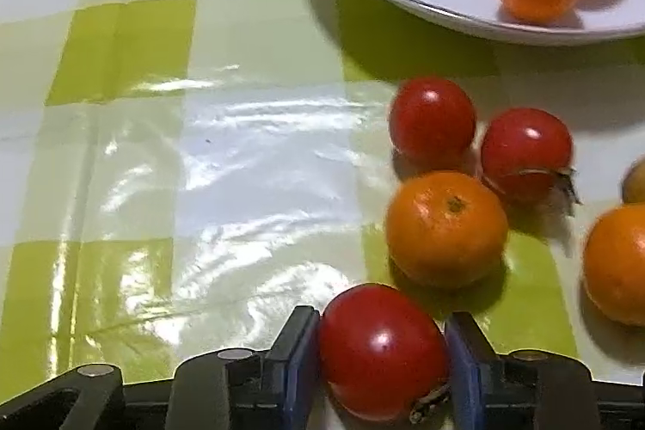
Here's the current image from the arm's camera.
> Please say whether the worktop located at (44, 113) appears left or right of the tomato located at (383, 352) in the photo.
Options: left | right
left
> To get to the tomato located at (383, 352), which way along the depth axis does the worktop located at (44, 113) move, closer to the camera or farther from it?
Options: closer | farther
closer
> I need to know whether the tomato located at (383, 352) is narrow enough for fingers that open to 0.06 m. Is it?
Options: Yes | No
Yes
